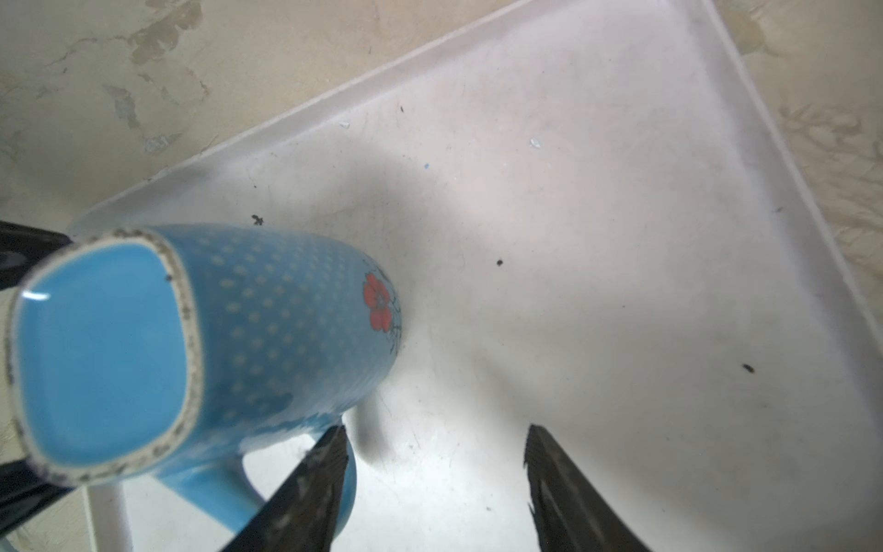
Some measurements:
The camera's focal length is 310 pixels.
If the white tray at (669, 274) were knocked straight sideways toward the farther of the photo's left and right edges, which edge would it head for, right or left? left
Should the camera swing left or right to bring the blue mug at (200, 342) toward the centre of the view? left
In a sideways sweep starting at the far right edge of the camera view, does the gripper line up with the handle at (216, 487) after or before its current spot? after
